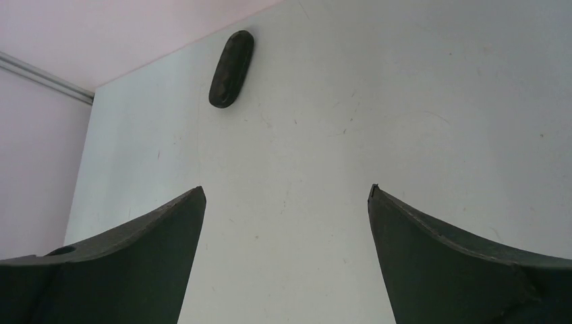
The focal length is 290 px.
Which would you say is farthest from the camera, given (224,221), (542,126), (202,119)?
(202,119)

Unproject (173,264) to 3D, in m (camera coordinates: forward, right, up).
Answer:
(0.109, -0.043, -0.038)

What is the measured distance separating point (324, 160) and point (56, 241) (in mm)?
769

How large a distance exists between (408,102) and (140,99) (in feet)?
2.07

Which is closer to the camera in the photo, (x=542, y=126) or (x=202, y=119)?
(x=542, y=126)

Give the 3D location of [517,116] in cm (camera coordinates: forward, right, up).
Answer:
(33.7, 26.9, 5.4)

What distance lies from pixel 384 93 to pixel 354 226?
0.20 meters

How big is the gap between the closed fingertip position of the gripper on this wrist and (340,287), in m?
0.28

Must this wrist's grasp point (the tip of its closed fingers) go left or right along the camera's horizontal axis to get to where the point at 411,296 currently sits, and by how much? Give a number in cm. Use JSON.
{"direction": "right", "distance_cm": 4.4}

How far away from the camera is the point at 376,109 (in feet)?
1.39

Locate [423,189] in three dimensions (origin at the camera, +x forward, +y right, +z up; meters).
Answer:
(0.365, 0.171, -0.034)

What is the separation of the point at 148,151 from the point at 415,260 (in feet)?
2.18

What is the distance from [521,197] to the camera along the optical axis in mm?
316

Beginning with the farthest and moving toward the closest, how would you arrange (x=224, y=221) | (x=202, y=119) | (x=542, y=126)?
1. (x=202, y=119)
2. (x=224, y=221)
3. (x=542, y=126)

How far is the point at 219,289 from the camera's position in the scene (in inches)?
18.41

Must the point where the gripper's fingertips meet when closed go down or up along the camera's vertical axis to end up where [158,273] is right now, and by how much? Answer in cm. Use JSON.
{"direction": "down", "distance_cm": 2.0}

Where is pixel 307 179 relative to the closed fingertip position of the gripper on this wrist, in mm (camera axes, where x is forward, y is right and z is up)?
(297, 30, -9)

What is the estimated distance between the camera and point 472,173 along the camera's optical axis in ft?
1.13

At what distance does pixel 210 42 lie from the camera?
652 millimetres

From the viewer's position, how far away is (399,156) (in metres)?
0.39

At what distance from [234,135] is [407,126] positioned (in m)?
0.30

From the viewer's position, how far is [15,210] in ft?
2.29

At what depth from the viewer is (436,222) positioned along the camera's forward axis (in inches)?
3.90

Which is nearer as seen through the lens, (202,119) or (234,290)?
(234,290)

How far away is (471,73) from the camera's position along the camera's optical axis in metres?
0.37

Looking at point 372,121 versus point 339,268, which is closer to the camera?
point 339,268

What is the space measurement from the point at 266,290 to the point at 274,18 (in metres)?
0.50
